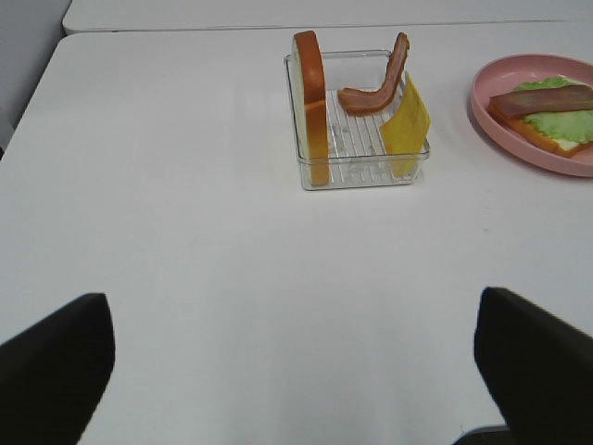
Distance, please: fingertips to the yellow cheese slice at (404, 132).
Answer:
16.3 inches
